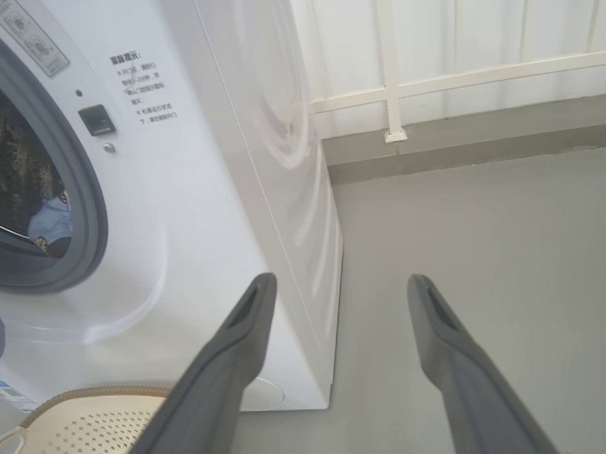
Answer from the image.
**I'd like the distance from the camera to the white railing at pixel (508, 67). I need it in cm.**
~85.9 cm

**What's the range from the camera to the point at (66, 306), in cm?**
~41.6 cm

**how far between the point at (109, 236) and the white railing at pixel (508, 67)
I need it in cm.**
~101.9 cm

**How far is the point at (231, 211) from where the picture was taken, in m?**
~0.278 m

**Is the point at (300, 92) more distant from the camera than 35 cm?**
Yes

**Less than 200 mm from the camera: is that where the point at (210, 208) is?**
No

